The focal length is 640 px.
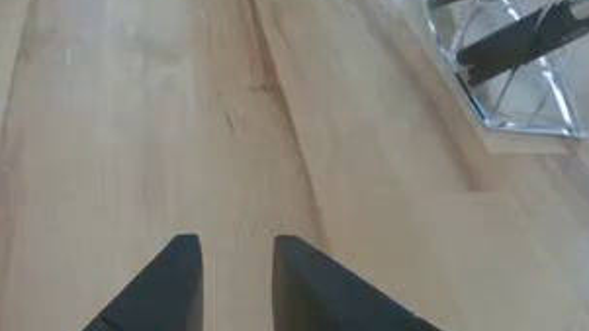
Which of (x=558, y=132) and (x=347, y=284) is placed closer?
(x=347, y=284)

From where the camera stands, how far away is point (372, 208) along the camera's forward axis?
0.926ft

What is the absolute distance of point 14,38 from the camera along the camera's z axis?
0.324 meters

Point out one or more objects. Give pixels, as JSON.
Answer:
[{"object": "clear plastic brush holder", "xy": [519, 53]}]

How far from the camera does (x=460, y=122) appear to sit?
0.339 m

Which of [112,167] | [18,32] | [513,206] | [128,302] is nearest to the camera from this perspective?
[128,302]

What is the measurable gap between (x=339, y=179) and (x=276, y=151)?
0.101ft

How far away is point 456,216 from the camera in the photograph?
28.9 centimetres

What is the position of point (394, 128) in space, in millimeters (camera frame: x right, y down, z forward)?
(47, -18, 326)

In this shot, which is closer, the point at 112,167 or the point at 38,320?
the point at 38,320

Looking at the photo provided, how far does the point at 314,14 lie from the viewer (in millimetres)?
395

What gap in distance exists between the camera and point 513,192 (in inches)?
12.09

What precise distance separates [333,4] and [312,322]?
0.342 m

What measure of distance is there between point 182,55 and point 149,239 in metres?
0.130

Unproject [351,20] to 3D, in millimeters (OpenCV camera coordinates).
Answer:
(33, -88, 396)

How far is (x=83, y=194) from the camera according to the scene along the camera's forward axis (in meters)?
0.255

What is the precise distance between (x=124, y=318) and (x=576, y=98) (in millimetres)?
351

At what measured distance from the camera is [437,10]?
40.9cm
